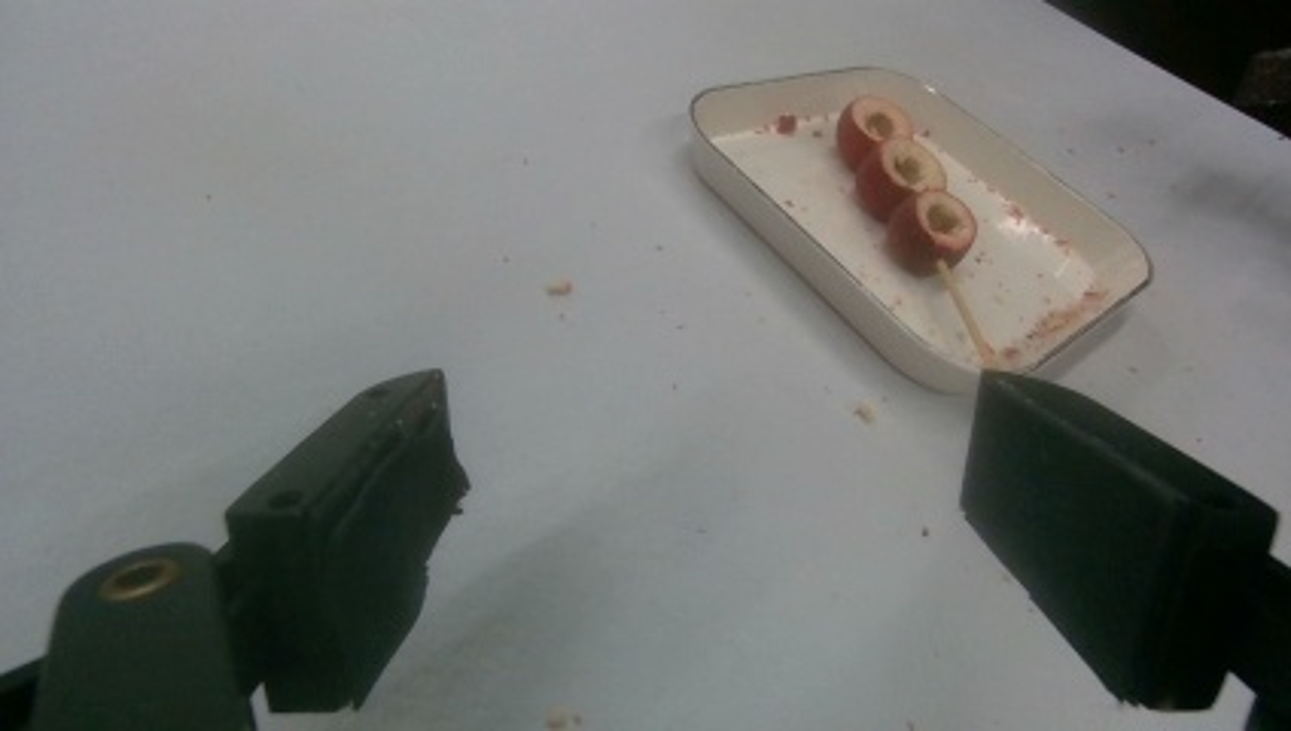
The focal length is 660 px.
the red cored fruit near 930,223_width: 0.029 meters
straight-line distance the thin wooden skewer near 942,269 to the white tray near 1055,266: 0.080 meters
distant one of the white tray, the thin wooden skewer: the white tray
